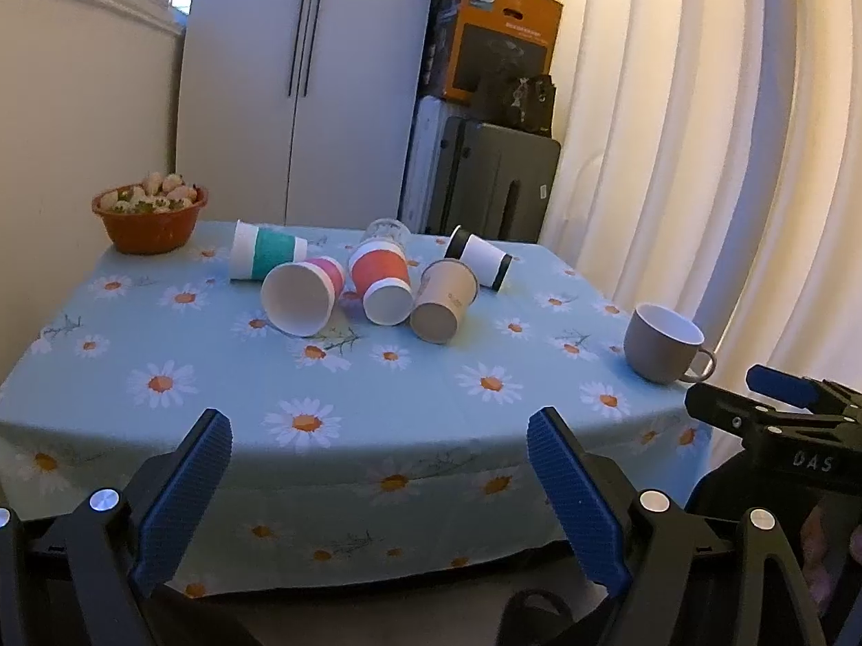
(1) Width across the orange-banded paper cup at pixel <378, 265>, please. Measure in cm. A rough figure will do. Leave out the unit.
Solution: 6
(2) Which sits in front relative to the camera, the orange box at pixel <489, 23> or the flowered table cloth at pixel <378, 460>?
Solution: flowered table cloth
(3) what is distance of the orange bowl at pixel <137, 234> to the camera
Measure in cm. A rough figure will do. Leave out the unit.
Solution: 50
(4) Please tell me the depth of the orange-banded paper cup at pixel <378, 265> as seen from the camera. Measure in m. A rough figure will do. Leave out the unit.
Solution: 0.47
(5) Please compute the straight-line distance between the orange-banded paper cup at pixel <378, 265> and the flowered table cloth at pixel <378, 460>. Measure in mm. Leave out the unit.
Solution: 230
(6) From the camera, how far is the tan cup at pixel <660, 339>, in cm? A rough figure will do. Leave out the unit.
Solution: 40
